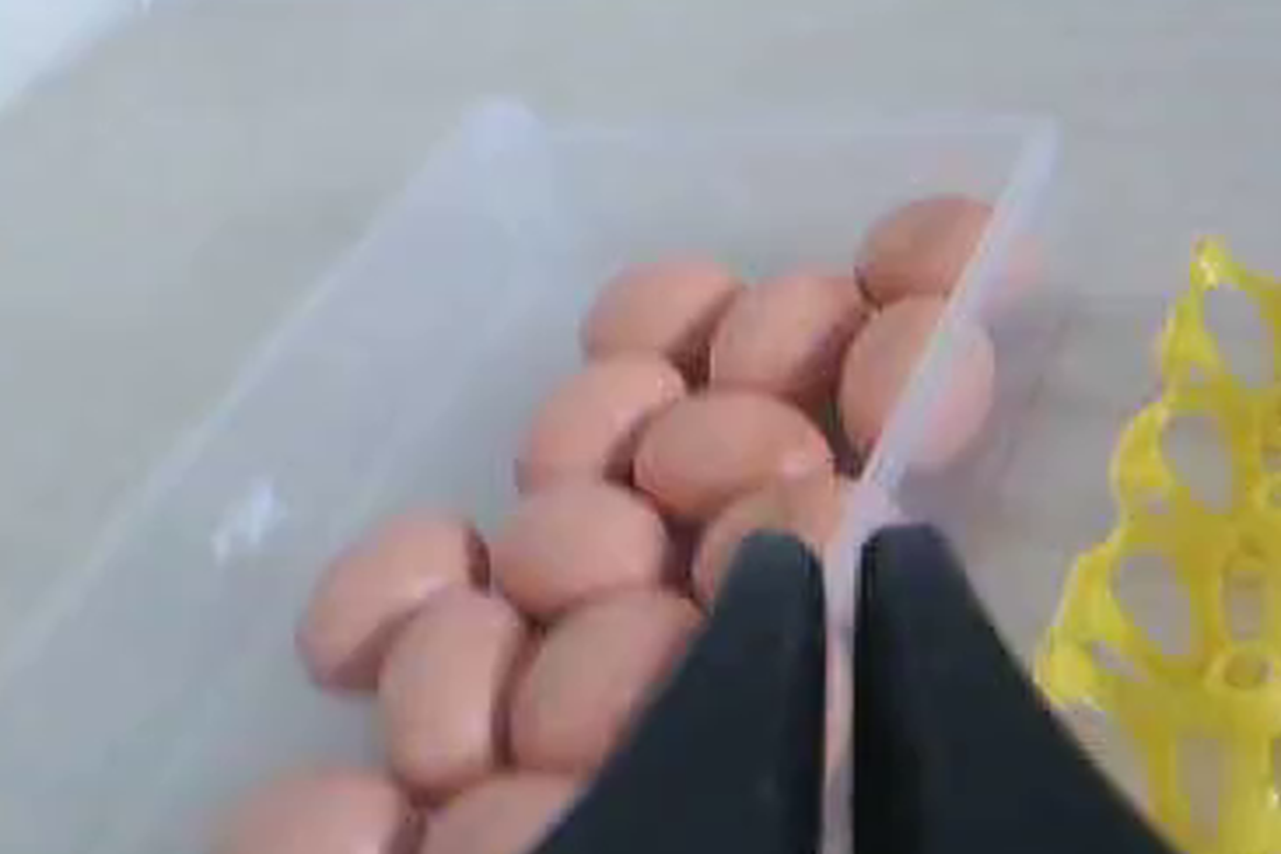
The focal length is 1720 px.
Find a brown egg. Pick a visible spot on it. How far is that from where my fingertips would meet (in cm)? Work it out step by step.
Where the fingertips would meet: at (841, 645), depth ≈ 12.0 cm
Brown egg: at (593, 673), depth ≈ 42.8 cm
Ahead = object depth - fingertip depth = 42.8 - 12.0 = 30.8 cm
Right of the fingertips ≈ -6.3 cm
Down from the fingertips ≈ 8.9 cm
Total distance = √(ahead² + right² + down²) = √(30.8² + (-6.3)² + 8.9²) = 32.7 cm
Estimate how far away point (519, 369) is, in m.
0.621
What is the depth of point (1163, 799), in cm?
39.3
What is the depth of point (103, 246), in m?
0.857
